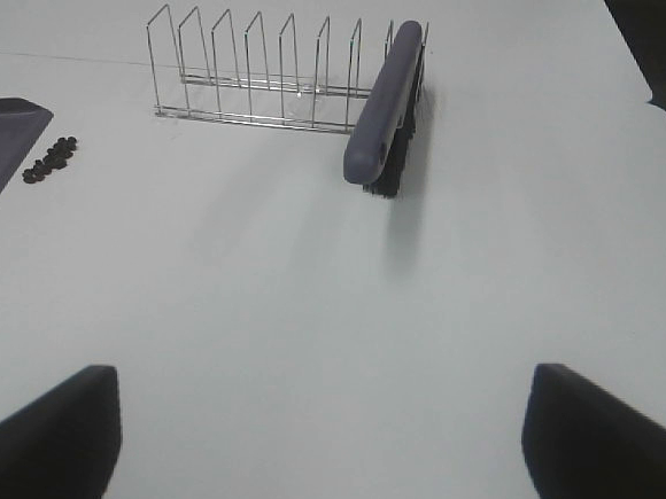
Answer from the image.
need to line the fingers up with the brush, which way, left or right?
right
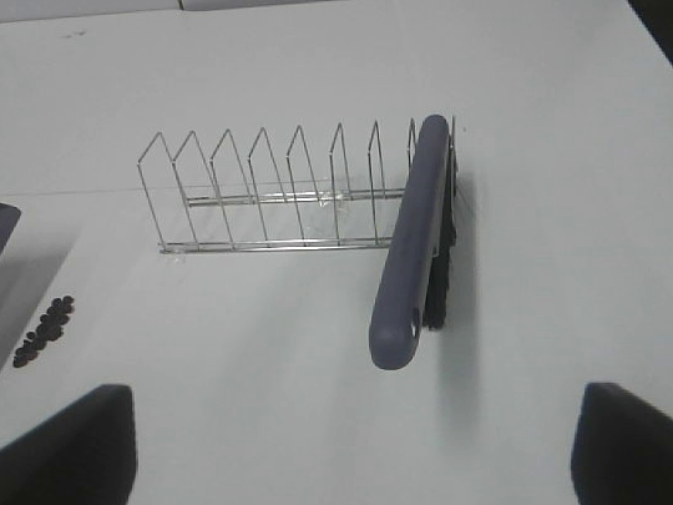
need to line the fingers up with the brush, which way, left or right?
right
